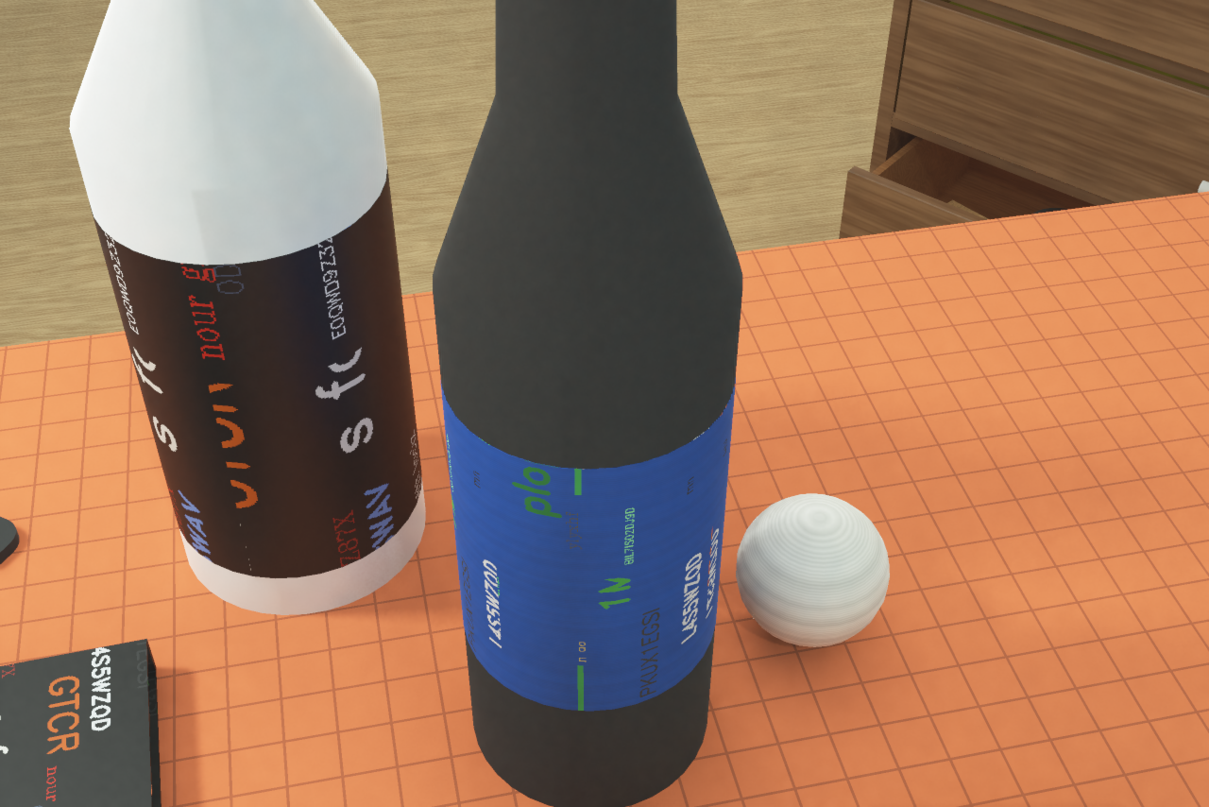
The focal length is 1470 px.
> Roughly how far is the ball near (812, 570) from the surface at (209, 244) in the actual scene? (Unit: m) Leave out the unit.
0.164
> whether the surface at (673, 128) is farther from the viewer than the ball near (812, 570)
Yes or no?
no
> Give me the direct distance from the surface at (434, 469) to the surface at (996, 457). (Unit: m) Leave out the unit.
0.170
